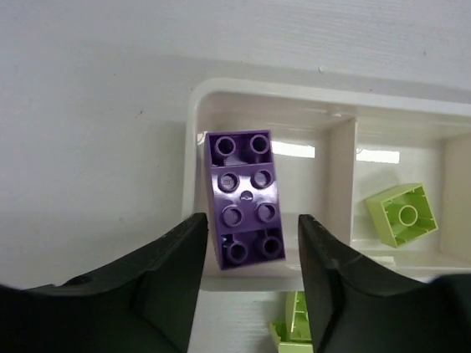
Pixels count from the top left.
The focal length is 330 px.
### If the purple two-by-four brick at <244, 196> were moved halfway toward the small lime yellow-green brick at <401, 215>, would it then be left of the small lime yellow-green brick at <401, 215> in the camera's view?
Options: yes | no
yes

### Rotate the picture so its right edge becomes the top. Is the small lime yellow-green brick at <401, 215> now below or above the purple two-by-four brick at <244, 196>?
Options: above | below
above

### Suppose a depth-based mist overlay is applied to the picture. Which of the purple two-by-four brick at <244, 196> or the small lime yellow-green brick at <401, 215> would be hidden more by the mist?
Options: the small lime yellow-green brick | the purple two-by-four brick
the small lime yellow-green brick

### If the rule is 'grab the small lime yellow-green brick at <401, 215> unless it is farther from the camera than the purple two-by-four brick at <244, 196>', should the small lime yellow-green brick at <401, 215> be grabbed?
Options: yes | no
no

